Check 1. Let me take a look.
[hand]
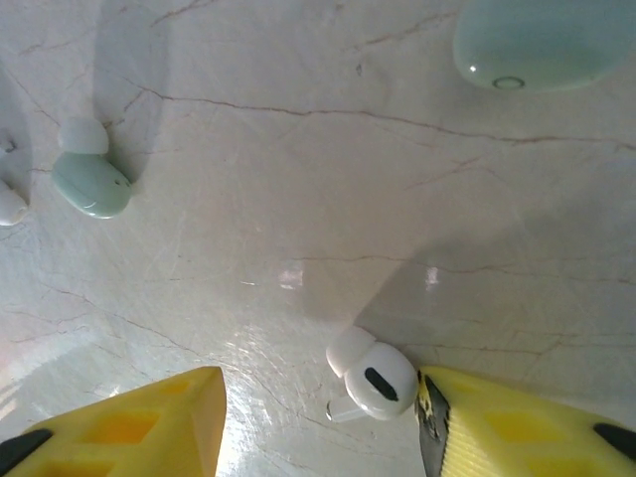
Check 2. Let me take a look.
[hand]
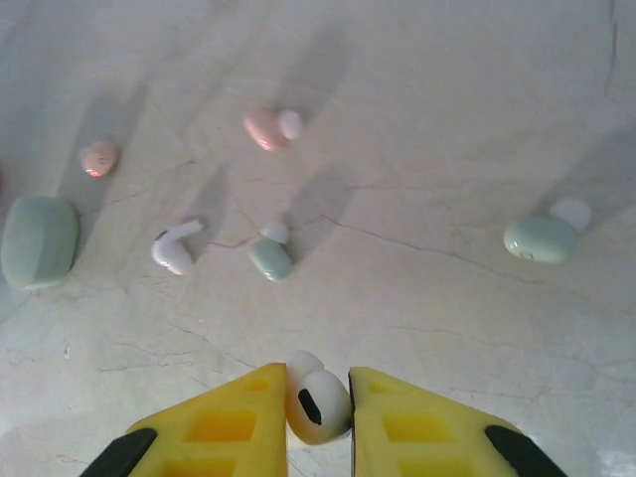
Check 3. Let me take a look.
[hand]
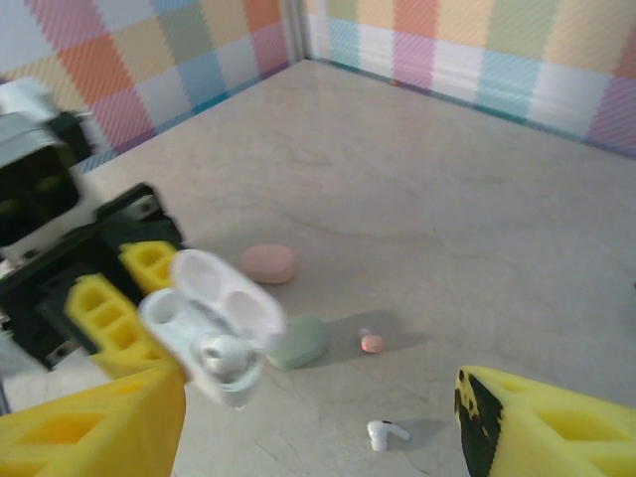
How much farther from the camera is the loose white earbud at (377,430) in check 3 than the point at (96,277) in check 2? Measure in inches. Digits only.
2.4
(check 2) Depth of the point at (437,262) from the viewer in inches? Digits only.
6.1
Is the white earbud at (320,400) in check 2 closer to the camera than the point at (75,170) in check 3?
yes
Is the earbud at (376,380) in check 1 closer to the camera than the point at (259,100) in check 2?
yes
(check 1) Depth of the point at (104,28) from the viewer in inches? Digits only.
3.7
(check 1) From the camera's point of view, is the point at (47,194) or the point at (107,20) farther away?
point at (47,194)
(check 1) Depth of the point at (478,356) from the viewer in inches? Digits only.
3.3
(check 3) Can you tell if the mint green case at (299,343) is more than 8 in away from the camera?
yes
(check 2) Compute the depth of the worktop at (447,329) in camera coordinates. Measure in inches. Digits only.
6.1
